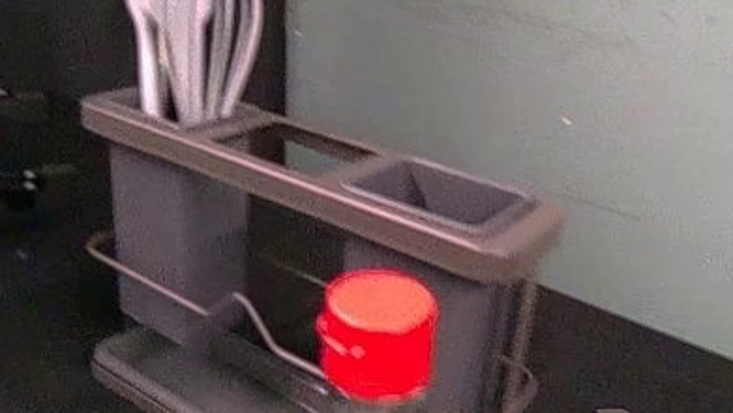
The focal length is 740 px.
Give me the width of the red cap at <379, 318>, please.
Around 3.0 cm.
